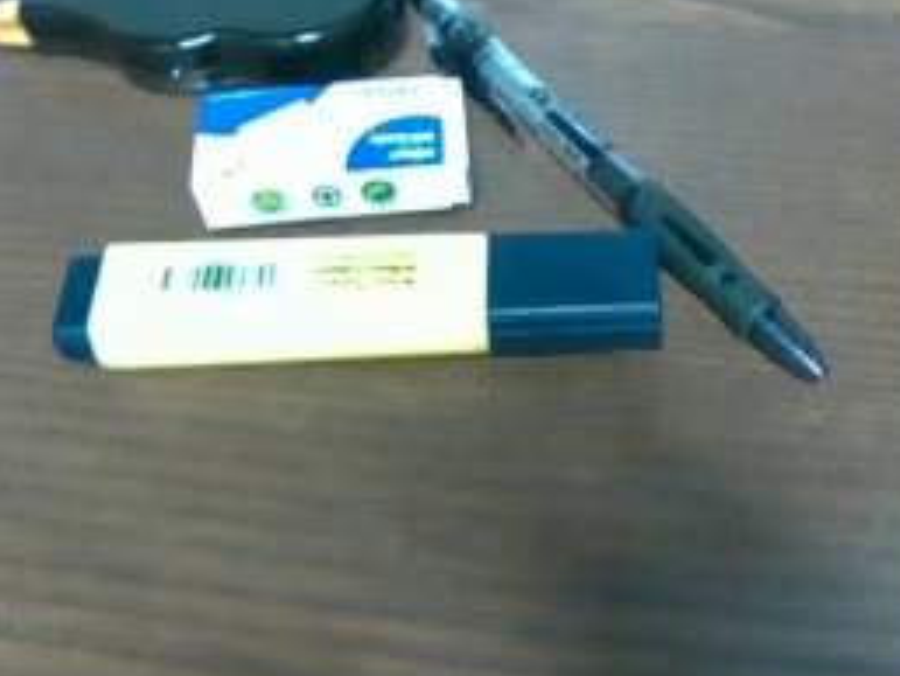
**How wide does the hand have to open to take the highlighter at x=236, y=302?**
That'd be about 2.5 cm.

